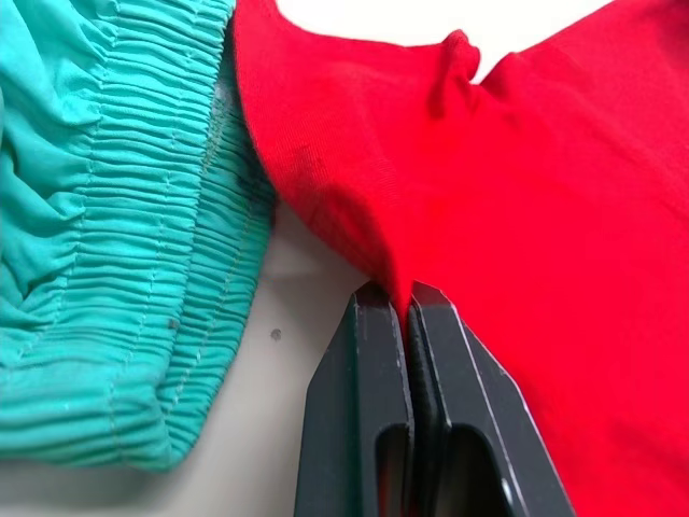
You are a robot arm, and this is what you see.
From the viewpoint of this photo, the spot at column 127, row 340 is 7.7 centimetres away.
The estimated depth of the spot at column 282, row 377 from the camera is 9.8 centimetres.
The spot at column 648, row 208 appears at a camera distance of 12.8 centimetres.
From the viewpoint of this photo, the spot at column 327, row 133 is 9.1 centimetres away.
